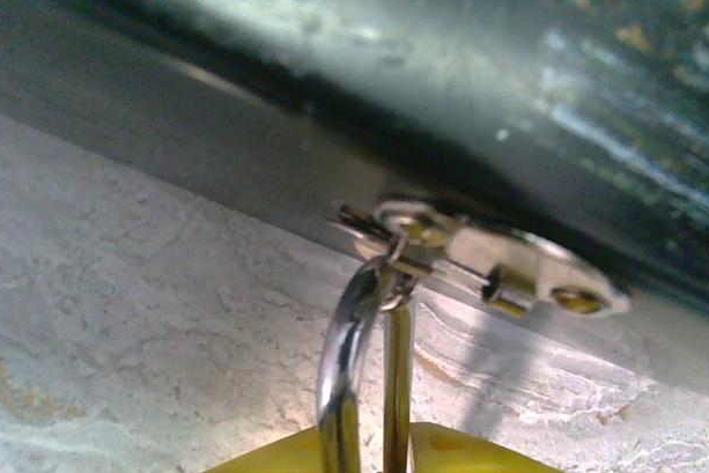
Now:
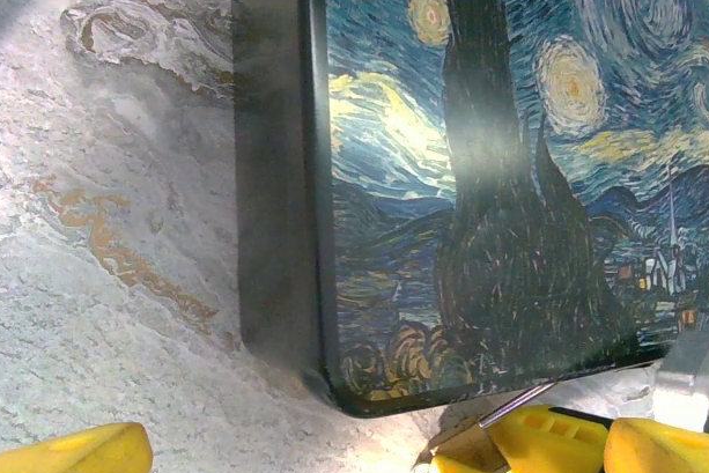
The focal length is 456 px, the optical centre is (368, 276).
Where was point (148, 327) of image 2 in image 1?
out of view
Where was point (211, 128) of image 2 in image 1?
out of view
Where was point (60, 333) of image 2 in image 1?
out of view
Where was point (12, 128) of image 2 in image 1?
out of view
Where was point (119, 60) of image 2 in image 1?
out of view
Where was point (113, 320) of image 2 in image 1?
out of view
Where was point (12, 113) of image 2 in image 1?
out of view
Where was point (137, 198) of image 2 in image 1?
out of view
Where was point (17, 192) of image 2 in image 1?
out of view
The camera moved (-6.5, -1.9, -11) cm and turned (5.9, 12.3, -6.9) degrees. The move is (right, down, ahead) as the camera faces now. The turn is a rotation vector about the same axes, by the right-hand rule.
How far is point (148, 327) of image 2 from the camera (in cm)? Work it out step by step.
In image 1: out of view, so can't triangulate
Estimated depth ≈ 16.0 cm
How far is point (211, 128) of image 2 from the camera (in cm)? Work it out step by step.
In image 1: out of view, so can't triangulate
Estimated depth ≈ 17.2 cm
